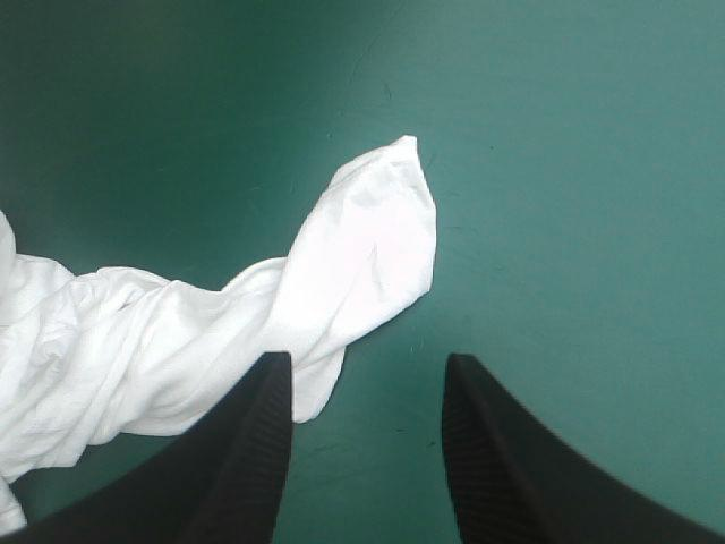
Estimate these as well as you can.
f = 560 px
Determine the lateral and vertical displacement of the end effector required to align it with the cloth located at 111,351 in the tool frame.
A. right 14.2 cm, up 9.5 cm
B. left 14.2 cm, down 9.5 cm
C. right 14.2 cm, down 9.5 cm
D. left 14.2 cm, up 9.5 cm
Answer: B.
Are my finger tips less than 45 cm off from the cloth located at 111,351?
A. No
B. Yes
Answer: B.
